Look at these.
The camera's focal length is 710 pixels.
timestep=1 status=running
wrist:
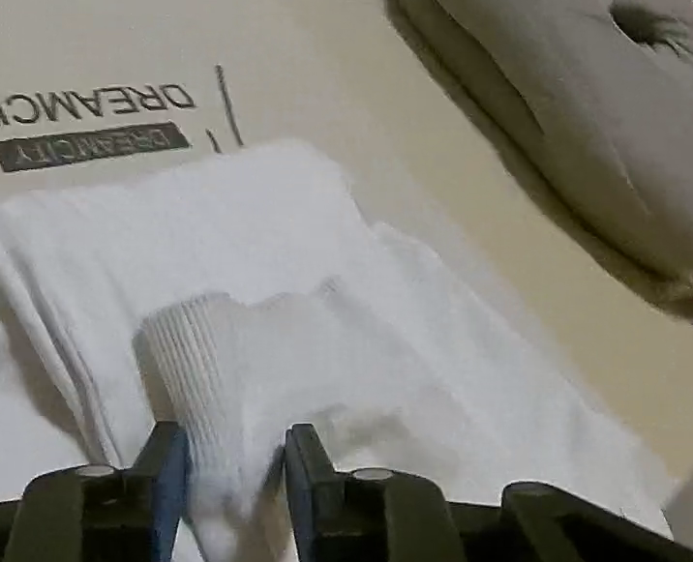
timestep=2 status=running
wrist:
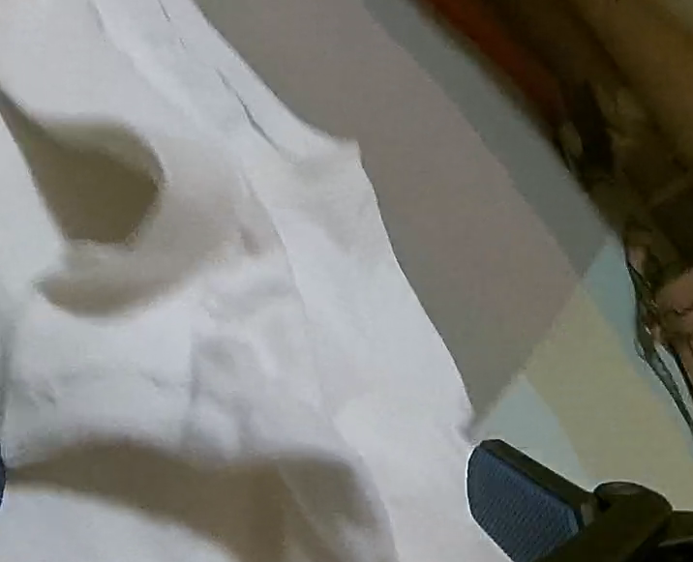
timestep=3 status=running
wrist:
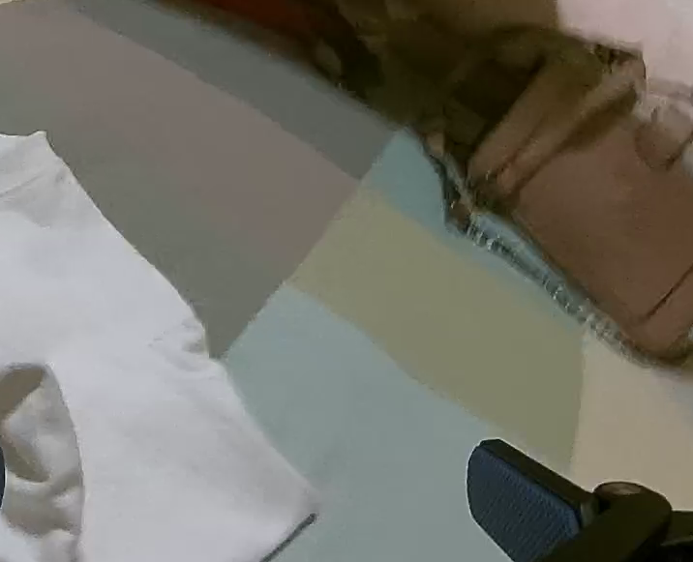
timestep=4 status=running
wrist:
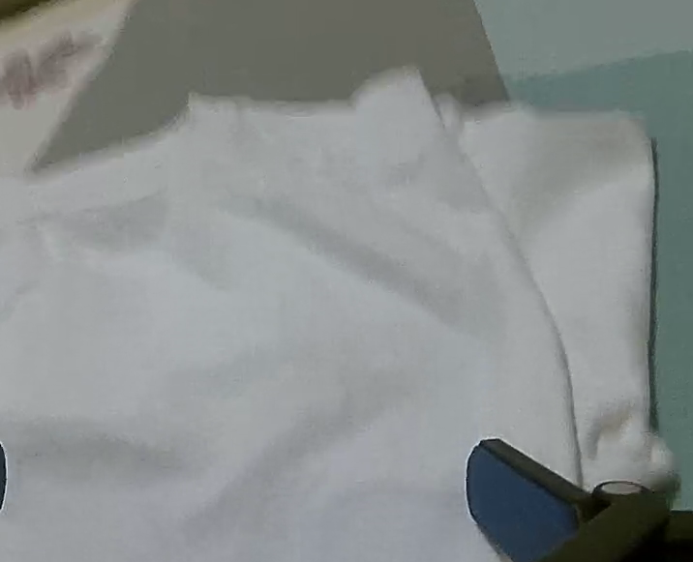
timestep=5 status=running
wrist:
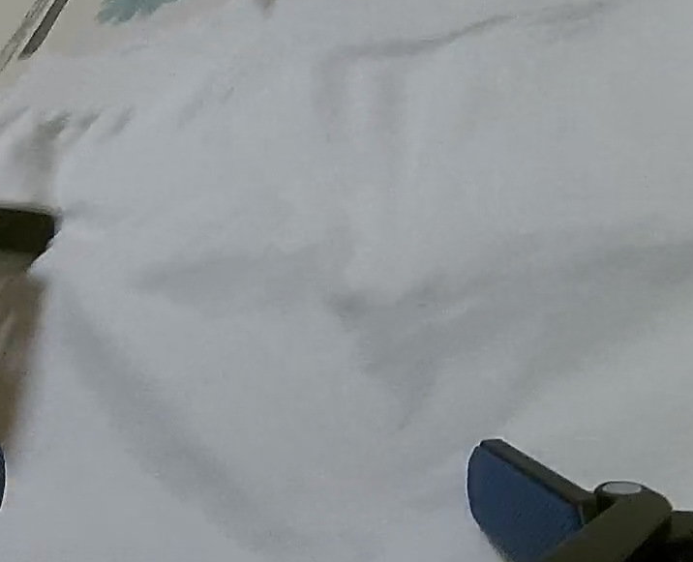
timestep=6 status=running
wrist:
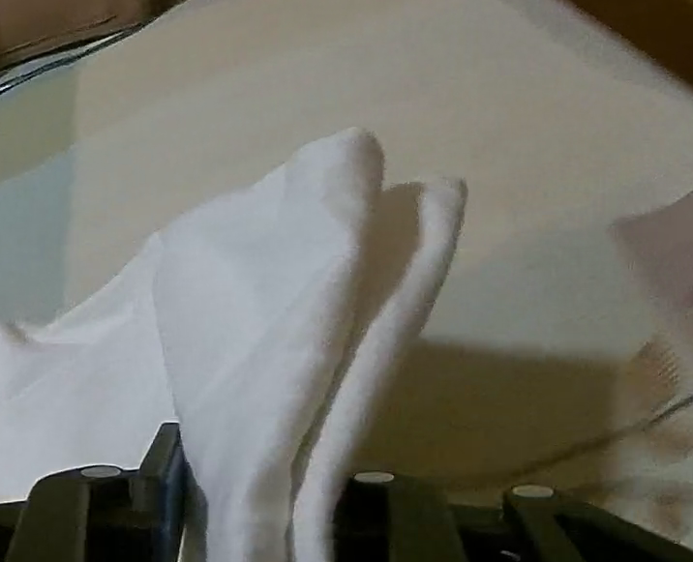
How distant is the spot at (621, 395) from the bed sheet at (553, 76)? 19.0 cm.
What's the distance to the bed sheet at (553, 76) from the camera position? 34.4 cm.
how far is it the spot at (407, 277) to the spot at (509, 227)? 15.7 cm.
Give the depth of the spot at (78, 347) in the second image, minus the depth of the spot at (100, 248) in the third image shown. -10.1 cm.
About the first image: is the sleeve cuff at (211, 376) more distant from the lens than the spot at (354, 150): No.
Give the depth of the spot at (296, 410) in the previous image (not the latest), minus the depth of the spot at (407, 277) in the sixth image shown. 5.3 cm.
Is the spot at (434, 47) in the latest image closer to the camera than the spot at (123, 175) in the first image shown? No.
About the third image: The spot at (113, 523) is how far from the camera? 20.4 cm.
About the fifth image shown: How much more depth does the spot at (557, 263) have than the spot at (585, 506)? 8.6 cm.
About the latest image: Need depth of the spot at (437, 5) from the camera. 42.5 cm.
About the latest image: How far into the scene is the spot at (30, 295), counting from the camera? 33.8 cm.
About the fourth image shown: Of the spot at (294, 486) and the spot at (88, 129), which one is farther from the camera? The spot at (88, 129).
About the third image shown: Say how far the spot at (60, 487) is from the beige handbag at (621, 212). 39.9 cm.
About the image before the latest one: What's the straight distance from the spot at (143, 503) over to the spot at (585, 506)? 12.8 cm.
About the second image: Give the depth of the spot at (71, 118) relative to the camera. 21.0 cm.
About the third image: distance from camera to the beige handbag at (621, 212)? 46.5 cm.
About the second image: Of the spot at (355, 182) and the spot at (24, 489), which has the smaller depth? The spot at (24, 489).
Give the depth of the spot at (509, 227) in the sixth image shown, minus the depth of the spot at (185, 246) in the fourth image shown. 4.1 cm.
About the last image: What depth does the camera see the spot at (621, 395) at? 21.4 cm.
